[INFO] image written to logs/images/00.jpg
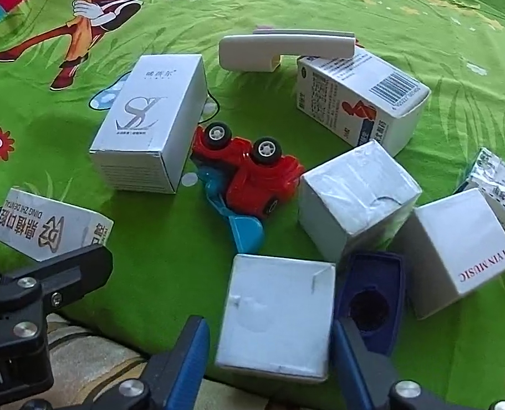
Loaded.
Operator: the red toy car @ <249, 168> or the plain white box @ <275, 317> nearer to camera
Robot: the plain white box
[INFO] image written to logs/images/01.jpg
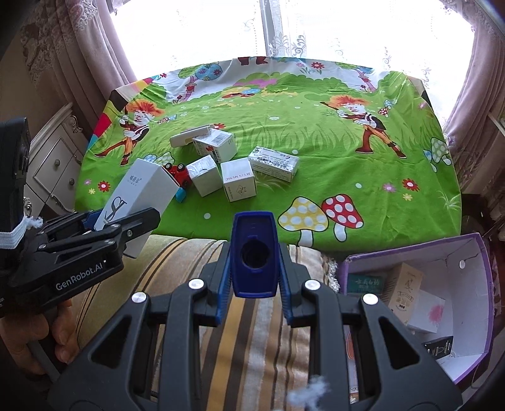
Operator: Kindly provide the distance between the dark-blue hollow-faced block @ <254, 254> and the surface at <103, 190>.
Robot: 399 mm
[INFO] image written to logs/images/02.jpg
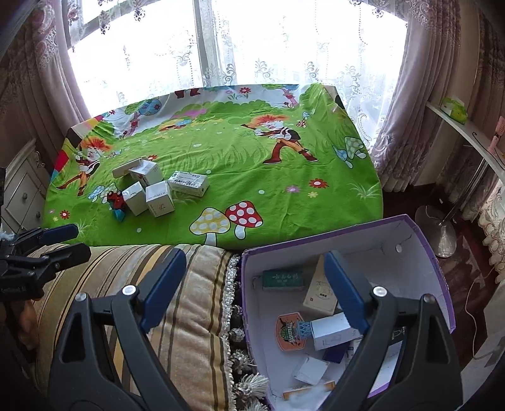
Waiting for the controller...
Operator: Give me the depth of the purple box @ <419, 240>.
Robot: 246 mm
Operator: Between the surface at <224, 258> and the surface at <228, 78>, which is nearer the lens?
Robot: the surface at <224, 258>
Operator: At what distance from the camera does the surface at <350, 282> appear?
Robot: 78 mm
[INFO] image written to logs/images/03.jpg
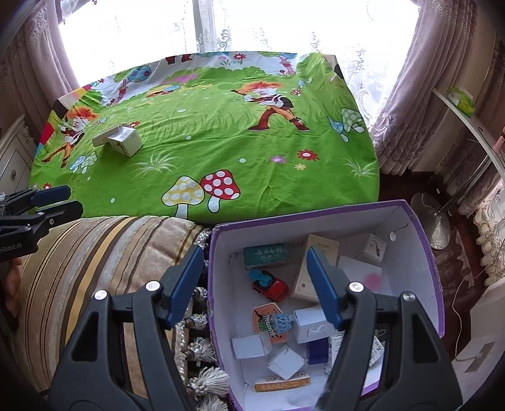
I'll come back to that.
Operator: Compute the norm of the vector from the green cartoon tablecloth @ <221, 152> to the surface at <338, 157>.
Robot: 196 mm
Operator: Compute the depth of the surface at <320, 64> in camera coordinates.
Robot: 391 mm
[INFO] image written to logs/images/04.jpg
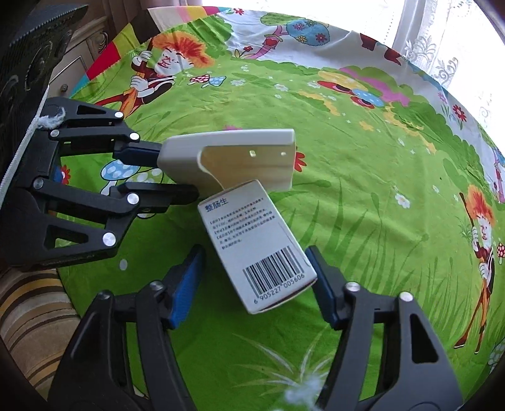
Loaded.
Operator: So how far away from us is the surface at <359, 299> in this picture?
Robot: 67 mm
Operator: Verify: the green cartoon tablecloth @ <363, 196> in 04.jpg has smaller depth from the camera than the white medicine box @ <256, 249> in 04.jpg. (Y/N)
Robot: N
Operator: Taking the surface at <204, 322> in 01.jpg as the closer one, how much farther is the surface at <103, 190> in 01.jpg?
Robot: 263 mm
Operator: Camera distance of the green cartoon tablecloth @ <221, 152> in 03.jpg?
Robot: 309 mm
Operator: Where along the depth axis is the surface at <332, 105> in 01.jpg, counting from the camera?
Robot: 421 mm
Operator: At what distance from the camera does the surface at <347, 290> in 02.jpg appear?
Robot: 77 mm
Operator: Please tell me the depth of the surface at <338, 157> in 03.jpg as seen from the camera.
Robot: 302 mm
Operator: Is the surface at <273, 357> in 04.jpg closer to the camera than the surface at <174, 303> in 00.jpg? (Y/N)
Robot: Y
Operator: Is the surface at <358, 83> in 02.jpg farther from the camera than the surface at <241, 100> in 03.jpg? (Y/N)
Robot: Y
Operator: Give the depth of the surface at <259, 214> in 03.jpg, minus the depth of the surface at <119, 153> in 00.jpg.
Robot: 91 mm
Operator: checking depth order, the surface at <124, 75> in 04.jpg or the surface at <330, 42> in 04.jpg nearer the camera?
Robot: the surface at <124, 75> in 04.jpg
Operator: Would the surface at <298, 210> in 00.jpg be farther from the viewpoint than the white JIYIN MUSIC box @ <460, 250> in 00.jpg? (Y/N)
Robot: Y
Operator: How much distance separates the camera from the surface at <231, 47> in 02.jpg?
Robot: 599 mm
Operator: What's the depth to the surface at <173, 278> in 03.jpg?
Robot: 81 mm
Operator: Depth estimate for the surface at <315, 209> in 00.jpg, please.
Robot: 140 mm
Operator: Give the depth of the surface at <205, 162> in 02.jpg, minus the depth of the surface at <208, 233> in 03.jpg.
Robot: 172 mm
